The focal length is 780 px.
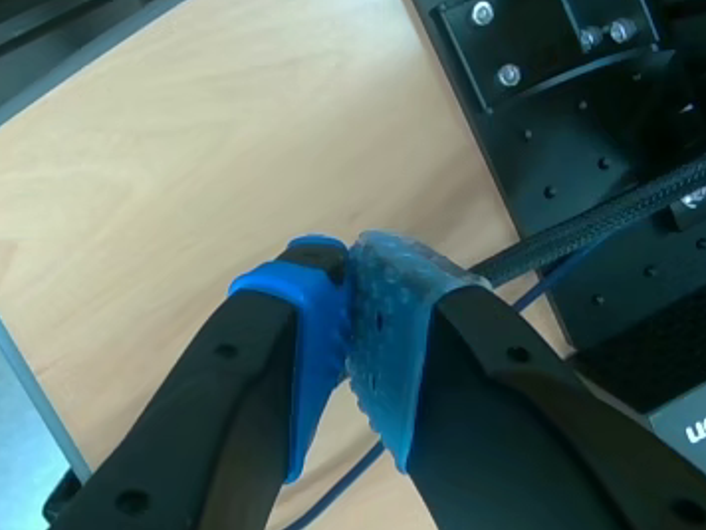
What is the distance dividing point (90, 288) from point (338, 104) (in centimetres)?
14.4

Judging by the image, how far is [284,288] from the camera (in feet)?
0.352

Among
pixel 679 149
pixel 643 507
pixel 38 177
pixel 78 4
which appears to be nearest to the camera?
pixel 643 507

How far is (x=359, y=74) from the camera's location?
364 millimetres

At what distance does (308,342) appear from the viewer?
0.363 feet

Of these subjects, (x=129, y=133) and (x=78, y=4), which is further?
(x=78, y=4)

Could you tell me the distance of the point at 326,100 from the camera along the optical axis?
14.27 inches

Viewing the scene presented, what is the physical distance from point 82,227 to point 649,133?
0.270m

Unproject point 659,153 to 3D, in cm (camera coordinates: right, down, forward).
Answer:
(14.4, -5.3, 38.2)

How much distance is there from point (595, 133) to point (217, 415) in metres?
0.342

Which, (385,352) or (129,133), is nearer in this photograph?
(385,352)

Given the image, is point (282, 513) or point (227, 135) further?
point (282, 513)

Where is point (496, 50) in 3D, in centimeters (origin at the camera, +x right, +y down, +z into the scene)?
(6.4, -9.7, 35.6)

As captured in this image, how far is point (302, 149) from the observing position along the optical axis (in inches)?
14.34

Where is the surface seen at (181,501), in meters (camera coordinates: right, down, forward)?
(-0.015, 0.021, 0.068)

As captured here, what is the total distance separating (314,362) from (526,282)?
296 millimetres

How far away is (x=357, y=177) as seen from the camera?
37.2 cm

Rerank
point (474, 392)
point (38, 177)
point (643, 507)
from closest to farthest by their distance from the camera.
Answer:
1. point (643, 507)
2. point (474, 392)
3. point (38, 177)

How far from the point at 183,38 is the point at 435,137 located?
0.127 meters

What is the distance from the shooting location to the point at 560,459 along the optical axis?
0.079 m

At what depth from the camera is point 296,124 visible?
1.186 feet

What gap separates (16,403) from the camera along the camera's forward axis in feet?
3.537

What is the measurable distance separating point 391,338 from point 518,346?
2.6 cm
